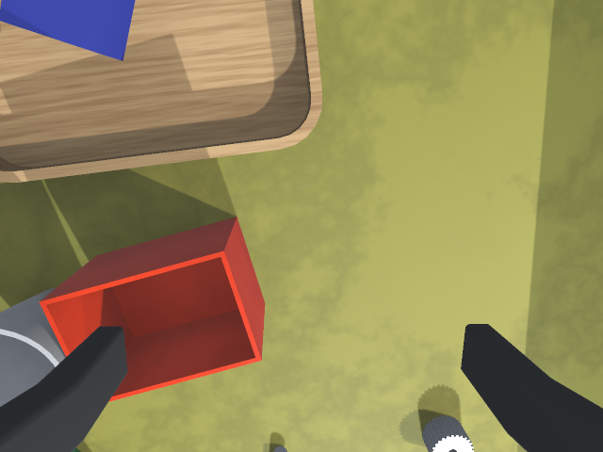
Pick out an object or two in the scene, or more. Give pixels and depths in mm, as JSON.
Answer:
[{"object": "bin", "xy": [168, 306], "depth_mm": 293}, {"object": "tray", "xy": [160, 89], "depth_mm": 254}, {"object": "gear", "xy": [446, 436], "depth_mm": 316}]

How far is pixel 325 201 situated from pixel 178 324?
0.136 meters

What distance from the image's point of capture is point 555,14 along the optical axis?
25.8cm

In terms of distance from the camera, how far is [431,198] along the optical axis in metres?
0.286

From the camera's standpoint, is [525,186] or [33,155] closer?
[33,155]

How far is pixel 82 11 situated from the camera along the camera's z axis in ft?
0.662

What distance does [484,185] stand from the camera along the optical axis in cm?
28.5

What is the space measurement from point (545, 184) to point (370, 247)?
0.127 meters

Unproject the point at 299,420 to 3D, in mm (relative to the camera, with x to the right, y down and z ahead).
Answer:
(-2, 153, 328)

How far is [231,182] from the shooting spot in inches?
10.82

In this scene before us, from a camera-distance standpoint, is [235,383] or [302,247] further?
[235,383]

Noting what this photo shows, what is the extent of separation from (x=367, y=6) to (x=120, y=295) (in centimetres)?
24.8

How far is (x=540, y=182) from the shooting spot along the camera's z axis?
0.941ft

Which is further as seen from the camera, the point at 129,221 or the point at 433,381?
the point at 433,381

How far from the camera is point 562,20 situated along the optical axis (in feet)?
0.852

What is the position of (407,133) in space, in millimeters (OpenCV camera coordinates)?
(69, -61, 273)

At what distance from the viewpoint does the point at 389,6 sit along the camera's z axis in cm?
25.2

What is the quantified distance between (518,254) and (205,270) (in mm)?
223
